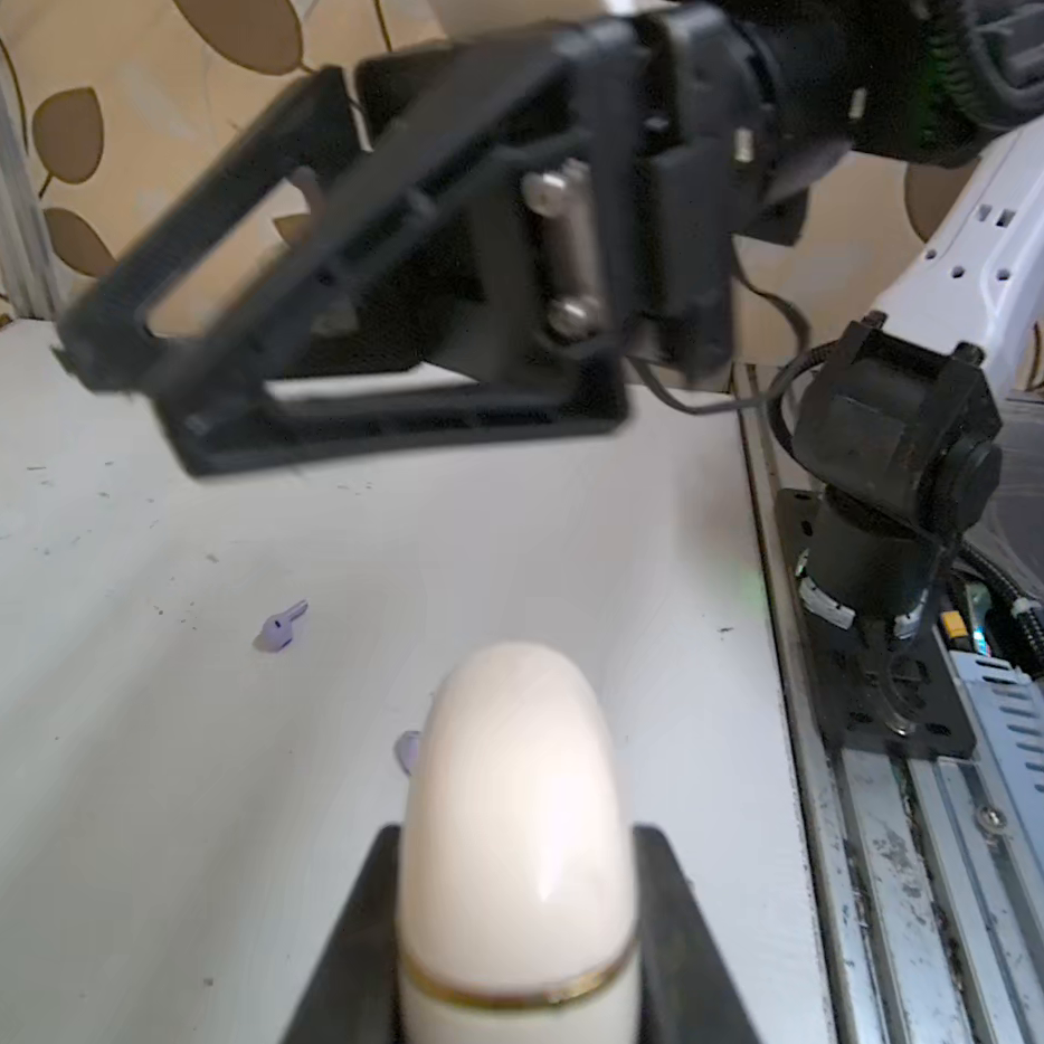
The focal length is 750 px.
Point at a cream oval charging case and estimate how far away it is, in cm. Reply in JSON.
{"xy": [521, 987], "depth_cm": 5.9}
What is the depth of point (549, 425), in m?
0.14
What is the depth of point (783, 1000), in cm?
26.7
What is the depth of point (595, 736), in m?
0.08
